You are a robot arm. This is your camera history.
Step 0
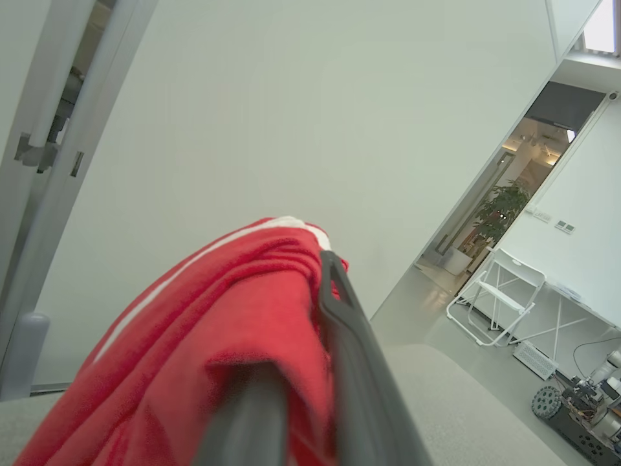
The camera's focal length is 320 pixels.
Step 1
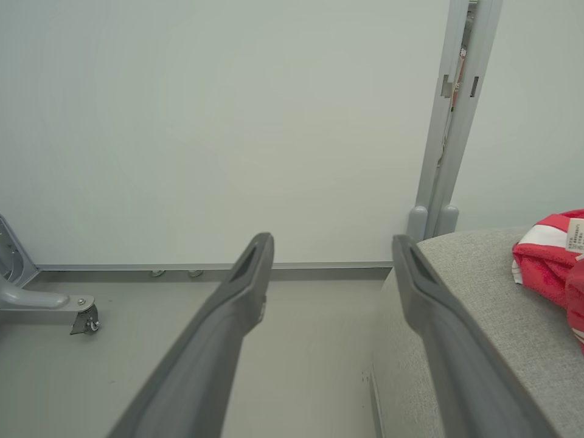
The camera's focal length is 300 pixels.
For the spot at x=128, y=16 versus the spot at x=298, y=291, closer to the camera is the spot at x=128, y=16.
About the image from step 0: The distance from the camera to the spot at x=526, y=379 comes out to two hundred sixteen centimetres.
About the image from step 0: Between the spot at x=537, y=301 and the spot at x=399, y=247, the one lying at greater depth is the spot at x=537, y=301.
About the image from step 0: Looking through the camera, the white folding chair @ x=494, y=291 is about two hundred thirty-eight centimetres away.
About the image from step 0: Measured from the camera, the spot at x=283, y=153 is fifty-two centimetres away.
